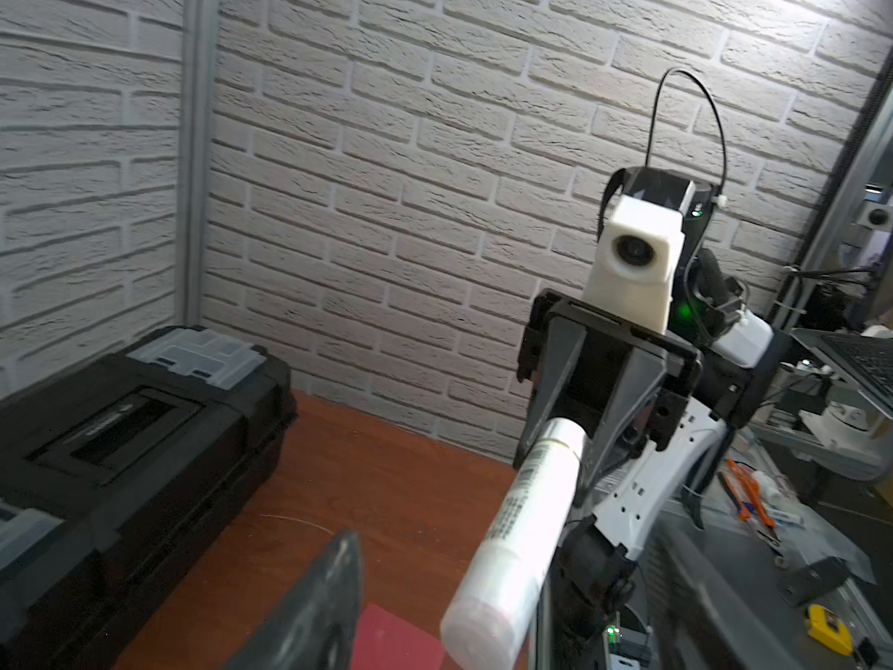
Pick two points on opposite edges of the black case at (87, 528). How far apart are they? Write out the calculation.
Actual size ≈ 25.1 cm
Opposite edges: (25, 391), (135, 634)
Size in the image = sqrt((135 - 25)^2 + (634 - 391)^2) = 267 px
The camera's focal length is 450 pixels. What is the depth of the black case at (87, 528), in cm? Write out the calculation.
Depth = focal length * actual size / size in the image = 450 * 25.1 / 267 = 42.3 cm
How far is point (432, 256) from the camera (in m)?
0.769
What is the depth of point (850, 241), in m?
0.678
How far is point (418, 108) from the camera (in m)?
0.695
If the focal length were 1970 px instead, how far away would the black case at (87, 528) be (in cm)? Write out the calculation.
Depth = focal length * actual size / size in the image = 1970 * 25.1 / 267 = 185.2 cm
